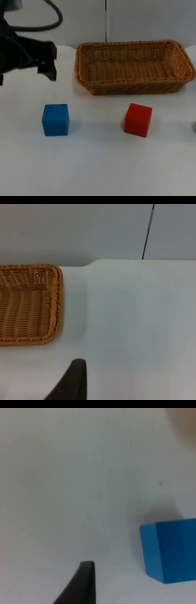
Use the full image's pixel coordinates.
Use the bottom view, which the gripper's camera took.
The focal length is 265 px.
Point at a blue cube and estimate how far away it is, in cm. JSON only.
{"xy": [181, 549], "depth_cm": 20.6}
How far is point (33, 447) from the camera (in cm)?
26.1
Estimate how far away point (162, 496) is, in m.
0.266
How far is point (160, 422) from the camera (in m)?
0.284
